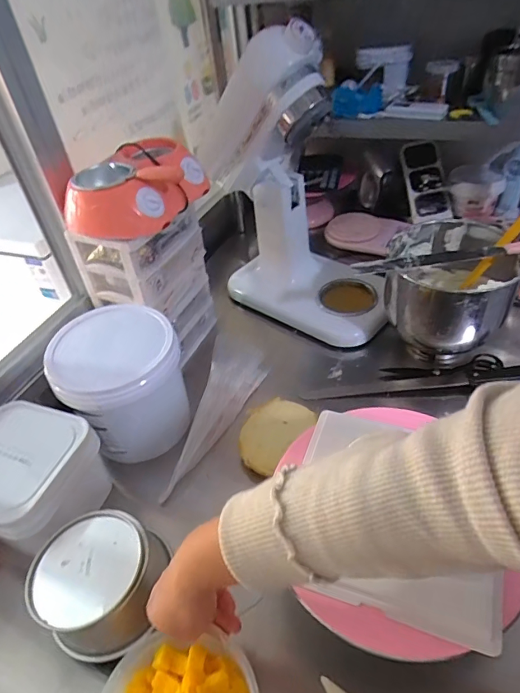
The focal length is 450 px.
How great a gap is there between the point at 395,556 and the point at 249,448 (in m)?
0.41

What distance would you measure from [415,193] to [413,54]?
298 mm

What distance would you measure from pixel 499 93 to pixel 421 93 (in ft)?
0.51

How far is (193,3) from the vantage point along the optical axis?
0.99 metres

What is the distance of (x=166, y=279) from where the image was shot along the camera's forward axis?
79.7cm

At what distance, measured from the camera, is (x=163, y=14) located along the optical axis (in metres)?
0.97

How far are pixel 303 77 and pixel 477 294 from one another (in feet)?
1.50

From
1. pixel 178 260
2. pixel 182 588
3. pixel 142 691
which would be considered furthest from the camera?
pixel 178 260

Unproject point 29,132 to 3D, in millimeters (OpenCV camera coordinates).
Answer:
(-350, -326, 685)

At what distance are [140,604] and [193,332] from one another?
0.52m

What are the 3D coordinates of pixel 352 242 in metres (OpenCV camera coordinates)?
(0.229, -0.258, 1.119)

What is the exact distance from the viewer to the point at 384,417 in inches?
24.11

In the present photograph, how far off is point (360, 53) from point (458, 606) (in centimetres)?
116.0

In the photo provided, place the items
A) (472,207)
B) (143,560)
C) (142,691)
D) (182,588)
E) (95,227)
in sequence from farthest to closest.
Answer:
(472,207) → (95,227) → (143,560) → (142,691) → (182,588)

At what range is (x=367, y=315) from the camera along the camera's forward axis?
2.960 feet

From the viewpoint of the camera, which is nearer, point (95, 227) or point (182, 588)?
point (182, 588)

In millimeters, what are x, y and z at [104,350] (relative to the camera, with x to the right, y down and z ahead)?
(-234, 6, 678)

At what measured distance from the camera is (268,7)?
116.8 centimetres

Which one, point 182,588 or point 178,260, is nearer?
point 182,588

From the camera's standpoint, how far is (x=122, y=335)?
2.307ft

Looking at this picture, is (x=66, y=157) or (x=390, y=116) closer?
(x=66, y=157)

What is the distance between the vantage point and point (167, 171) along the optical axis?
71.0 cm

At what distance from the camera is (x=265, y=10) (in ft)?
3.86
